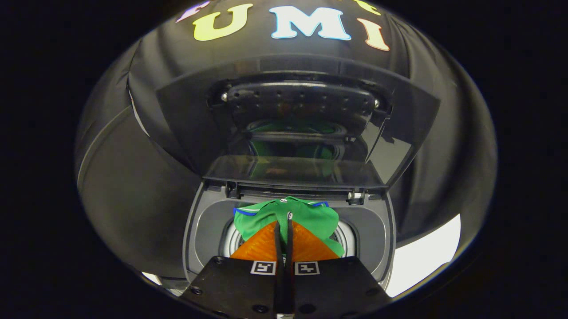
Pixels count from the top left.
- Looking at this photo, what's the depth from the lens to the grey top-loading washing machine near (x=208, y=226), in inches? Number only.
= 8.4
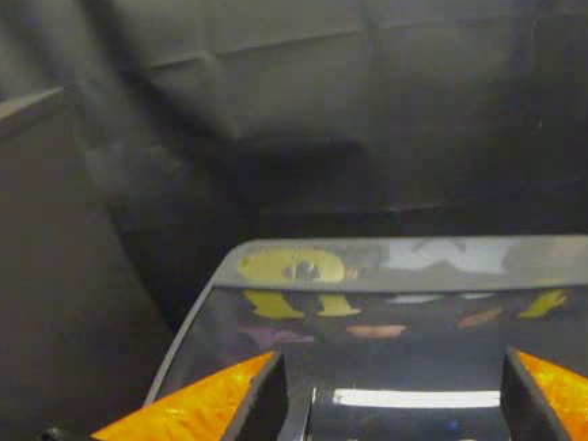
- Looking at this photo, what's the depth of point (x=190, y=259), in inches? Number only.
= 40.6
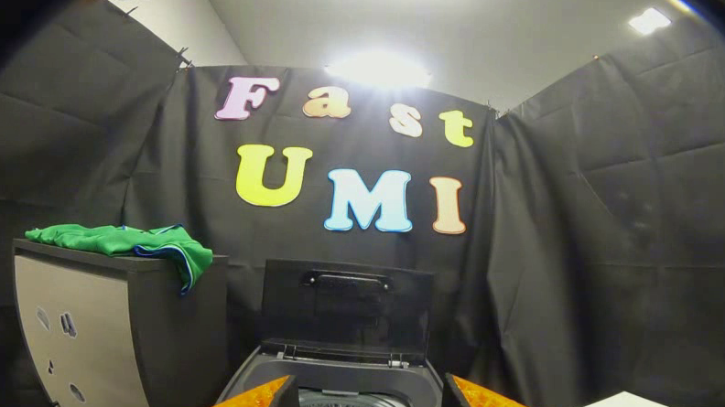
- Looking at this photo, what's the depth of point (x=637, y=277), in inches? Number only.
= 21.8
